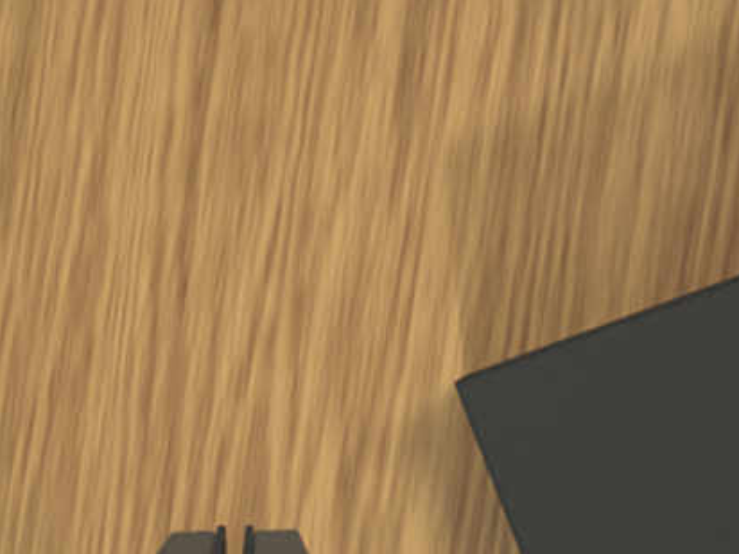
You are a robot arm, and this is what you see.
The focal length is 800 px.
How much farther off is pixel (x=208, y=239) than the box located at (x=702, y=515)?
A) 12.4 cm
B) 26.6 cm
C) 57.1 cm
D) 5.8 cm
Answer: D
what is distance of pixel (x=307, y=31) to the camera
A) 21.5 cm
B) 11.8 cm
Answer: A
From the camera, how far is pixel (x=235, y=291)?
A) 142.4 cm
B) 75.7 cm
C) 21.4 cm
D) 40.3 cm
Answer: C
Looking at this photo, what's the depth of pixel (x=2, y=216)?
A) 22.9 cm
B) 15.2 cm
Answer: A
Along the viewing direction, how far away is pixel (x=434, y=242)?
A) 9.7 cm
B) 43.4 cm
C) 20.5 cm
Answer: C
